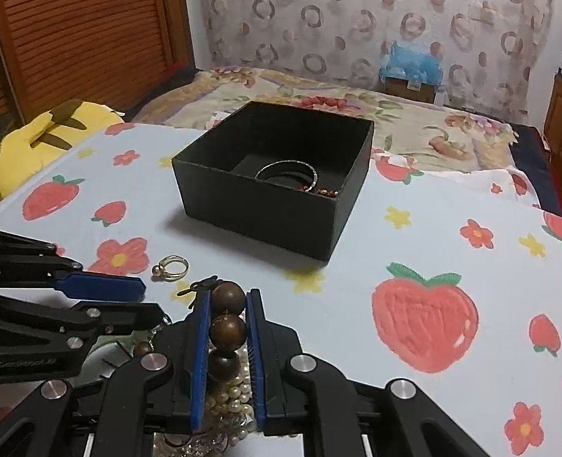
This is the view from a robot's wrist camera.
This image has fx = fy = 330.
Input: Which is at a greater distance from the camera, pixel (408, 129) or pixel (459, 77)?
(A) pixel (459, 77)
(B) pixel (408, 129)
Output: A
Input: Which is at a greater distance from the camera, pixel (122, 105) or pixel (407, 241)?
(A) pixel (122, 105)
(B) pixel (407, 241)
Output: A
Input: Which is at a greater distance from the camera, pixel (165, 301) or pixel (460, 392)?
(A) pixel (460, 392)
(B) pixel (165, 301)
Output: B
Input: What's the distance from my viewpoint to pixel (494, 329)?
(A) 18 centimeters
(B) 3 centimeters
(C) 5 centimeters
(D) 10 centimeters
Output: A
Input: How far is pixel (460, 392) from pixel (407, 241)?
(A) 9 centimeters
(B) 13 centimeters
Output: B
